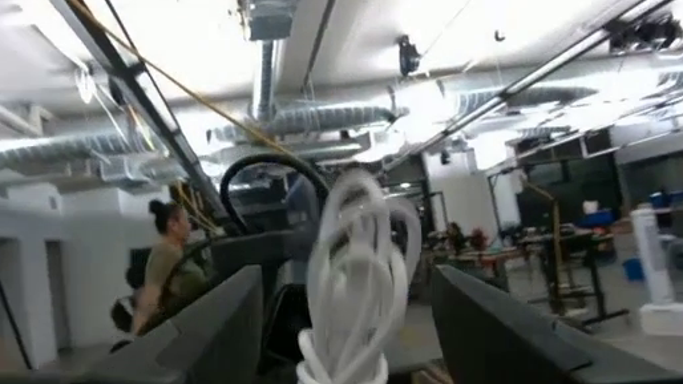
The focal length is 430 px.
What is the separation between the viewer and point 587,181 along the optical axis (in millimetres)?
5402

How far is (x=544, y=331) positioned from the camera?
0.236 ft

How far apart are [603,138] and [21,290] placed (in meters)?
7.437

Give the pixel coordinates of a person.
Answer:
(166, 274)

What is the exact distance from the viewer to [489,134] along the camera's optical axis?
556.2 cm

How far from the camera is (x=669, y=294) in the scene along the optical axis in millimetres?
3917

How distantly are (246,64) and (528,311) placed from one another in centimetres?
406.5

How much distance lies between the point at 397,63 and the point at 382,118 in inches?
25.79

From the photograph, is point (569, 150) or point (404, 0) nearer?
point (404, 0)

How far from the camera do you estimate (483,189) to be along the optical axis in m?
5.488

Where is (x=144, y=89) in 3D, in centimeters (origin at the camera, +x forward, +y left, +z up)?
(271.9, 128.9, 66.6)

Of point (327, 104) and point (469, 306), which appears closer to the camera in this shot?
point (469, 306)

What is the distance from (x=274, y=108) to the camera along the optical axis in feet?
15.010

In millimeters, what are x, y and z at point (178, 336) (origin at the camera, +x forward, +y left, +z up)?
(64, 25, -22)

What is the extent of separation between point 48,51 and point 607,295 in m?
5.955

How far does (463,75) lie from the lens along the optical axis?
4850 millimetres

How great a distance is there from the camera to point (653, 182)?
5.327m

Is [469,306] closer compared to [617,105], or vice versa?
[469,306]
